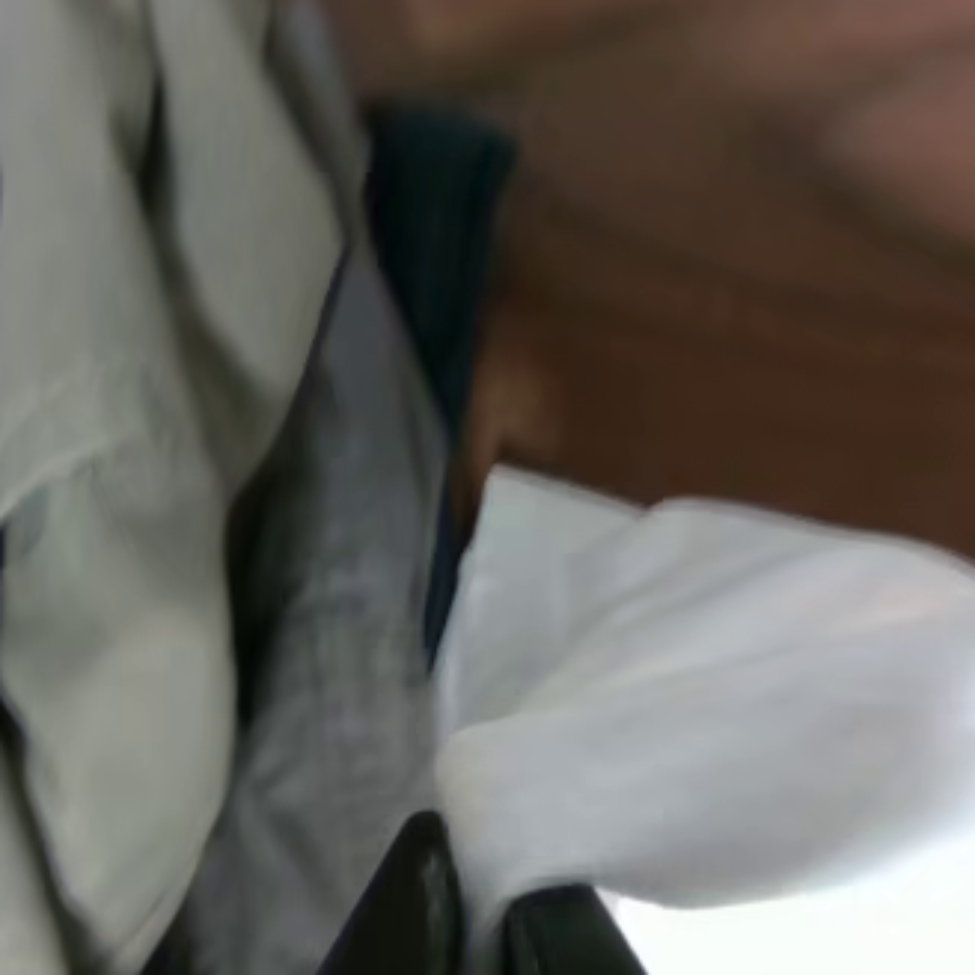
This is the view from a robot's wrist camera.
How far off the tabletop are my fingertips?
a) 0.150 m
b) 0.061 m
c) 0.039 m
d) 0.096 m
a
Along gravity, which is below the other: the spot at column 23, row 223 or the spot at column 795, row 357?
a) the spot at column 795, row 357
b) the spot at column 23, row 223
a
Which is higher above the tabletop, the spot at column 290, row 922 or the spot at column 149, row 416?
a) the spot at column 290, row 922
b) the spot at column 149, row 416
b
